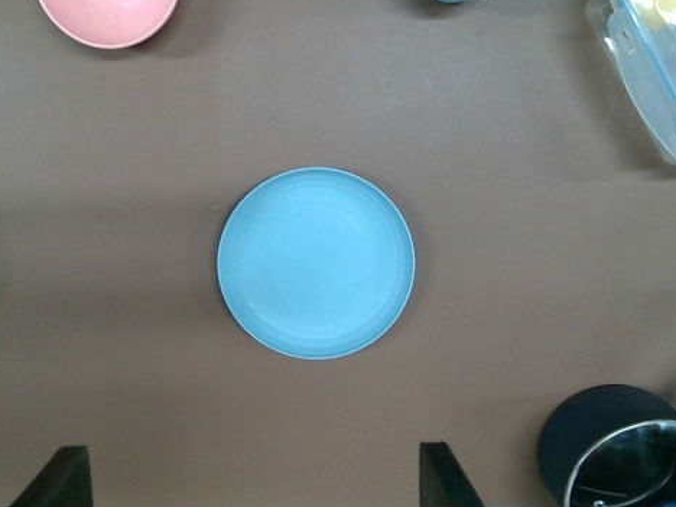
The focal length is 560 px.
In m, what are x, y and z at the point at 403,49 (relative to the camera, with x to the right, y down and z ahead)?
(0.063, -0.197, 0.543)

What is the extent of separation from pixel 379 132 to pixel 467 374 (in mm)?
277

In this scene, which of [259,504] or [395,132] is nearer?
[395,132]

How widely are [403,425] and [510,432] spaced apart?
4.66 inches

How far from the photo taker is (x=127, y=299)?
1.914 feet

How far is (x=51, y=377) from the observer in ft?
1.962

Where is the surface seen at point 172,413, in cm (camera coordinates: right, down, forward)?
(-18.5, 17.9, 61.3)

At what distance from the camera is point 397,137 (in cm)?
56.1

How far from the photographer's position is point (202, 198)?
565 mm

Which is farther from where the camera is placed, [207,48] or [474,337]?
[474,337]

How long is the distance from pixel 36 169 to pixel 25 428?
296 mm

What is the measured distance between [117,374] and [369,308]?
286 millimetres

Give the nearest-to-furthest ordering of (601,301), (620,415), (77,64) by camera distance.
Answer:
(77,64)
(620,415)
(601,301)

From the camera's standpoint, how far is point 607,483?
1.962 feet

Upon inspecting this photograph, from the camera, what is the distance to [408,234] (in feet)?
1.868

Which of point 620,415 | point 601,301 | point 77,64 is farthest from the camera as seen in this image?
point 601,301

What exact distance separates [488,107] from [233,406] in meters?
0.413

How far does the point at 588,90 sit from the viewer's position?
559mm

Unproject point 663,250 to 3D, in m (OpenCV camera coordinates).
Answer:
(0.332, -0.003, 0.596)

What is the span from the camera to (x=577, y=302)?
604mm

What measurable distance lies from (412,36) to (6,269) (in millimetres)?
483

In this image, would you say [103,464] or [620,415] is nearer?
[620,415]

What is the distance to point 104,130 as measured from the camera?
1.789 ft
